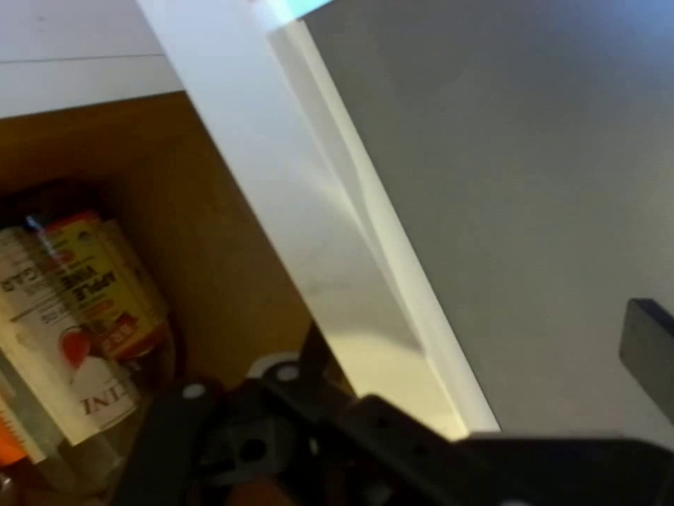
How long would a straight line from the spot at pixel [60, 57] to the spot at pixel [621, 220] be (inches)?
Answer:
13.8 in.
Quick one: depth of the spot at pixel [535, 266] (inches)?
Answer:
15.4 in.
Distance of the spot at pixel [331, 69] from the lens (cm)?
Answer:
38.2 cm.
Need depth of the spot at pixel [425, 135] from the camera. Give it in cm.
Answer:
38.0 cm.
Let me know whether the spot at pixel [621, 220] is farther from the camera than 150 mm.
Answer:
Yes.
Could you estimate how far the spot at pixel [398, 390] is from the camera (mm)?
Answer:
147 mm.
